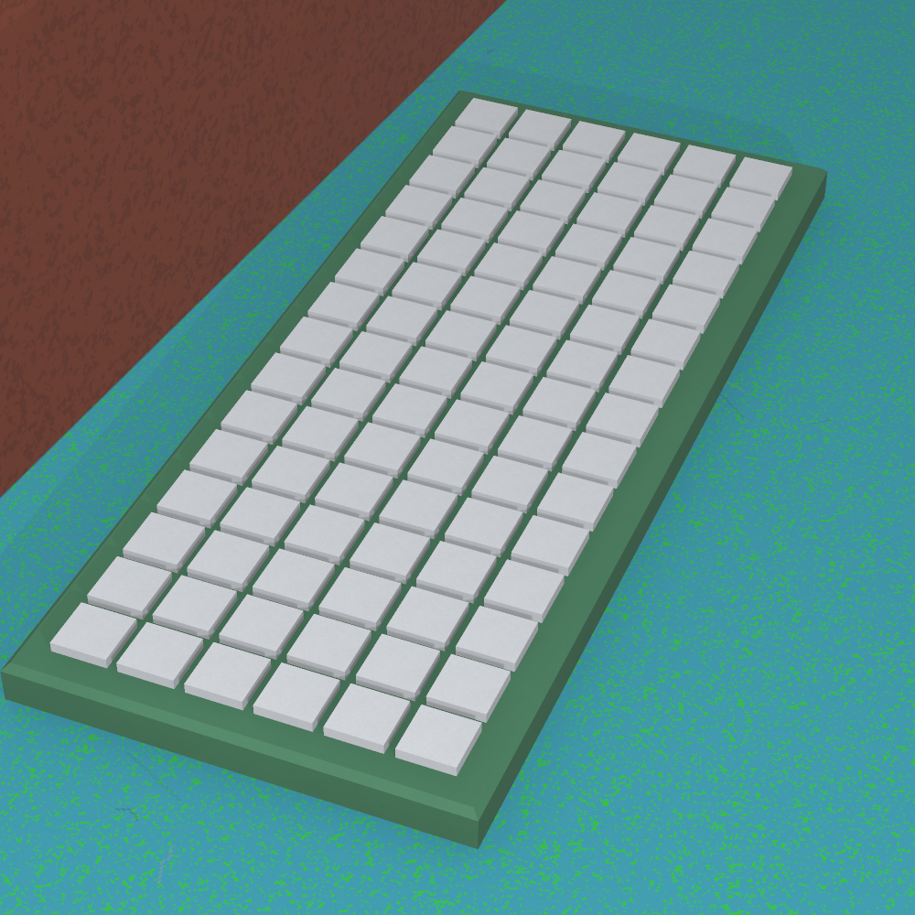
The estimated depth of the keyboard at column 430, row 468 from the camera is 653 mm.
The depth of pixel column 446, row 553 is 626 mm.
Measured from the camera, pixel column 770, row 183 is 760 mm away.
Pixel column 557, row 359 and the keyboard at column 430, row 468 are 61 mm apart.
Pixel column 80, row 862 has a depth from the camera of 568 mm.
